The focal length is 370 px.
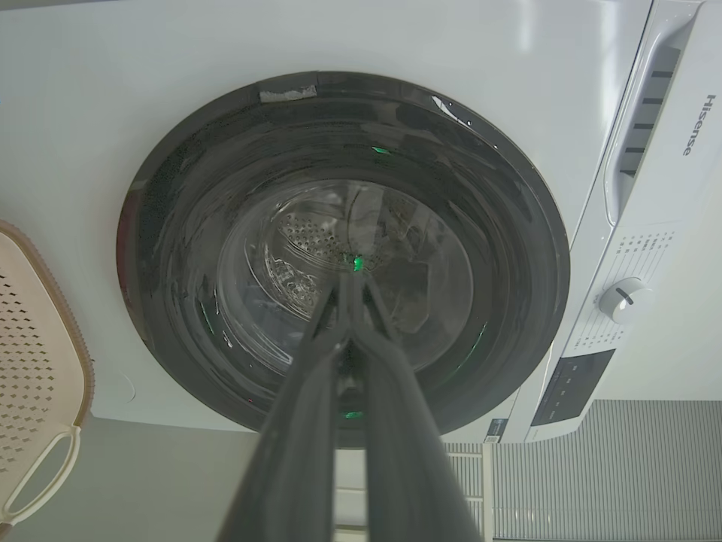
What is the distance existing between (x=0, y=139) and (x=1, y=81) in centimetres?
6.4

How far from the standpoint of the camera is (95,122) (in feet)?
1.146

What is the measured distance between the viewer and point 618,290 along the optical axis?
0.444 metres

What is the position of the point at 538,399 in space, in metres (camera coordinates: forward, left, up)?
(0.588, -0.281, -0.203)

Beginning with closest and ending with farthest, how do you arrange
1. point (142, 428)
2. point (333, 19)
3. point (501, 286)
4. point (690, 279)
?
point (333, 19) → point (501, 286) → point (690, 279) → point (142, 428)

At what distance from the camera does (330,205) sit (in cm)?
41.2

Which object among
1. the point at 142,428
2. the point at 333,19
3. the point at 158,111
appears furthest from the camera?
the point at 142,428

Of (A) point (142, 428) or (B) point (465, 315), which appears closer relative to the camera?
(B) point (465, 315)

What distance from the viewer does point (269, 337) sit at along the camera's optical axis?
50.6cm

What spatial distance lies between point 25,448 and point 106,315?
0.584ft

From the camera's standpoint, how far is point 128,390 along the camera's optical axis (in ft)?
1.941

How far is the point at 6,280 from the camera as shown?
40.5cm

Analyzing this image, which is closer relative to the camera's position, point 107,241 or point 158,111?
point 158,111

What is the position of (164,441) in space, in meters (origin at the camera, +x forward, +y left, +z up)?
(0.882, 0.474, -0.411)

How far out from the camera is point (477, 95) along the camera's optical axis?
312 mm

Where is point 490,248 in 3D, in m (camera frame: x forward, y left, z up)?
(0.383, -0.134, 0.023)

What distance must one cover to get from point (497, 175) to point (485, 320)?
177mm

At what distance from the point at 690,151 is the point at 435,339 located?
0.331 m

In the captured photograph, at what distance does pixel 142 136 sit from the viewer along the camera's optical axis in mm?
353

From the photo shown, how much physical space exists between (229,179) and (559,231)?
0.324m

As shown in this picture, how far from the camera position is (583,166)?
35.3 cm

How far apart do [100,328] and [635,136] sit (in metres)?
0.682

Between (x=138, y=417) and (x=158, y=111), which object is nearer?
(x=158, y=111)
